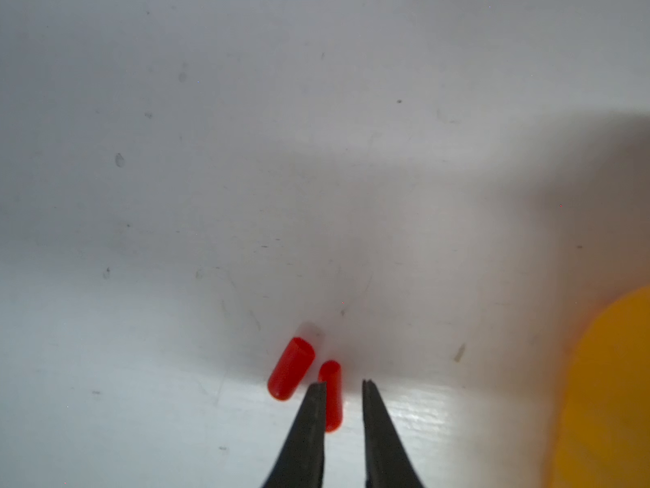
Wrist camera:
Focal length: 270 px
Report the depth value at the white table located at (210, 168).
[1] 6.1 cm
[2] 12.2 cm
[2]
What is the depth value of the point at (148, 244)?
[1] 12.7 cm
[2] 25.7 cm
[1]
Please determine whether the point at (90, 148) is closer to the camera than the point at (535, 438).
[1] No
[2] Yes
[1]
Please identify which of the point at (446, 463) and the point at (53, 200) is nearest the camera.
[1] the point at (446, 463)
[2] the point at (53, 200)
[1]
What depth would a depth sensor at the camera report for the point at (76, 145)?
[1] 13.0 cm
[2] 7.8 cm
[1]
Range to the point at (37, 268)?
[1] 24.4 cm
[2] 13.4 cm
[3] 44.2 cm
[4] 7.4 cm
[2]
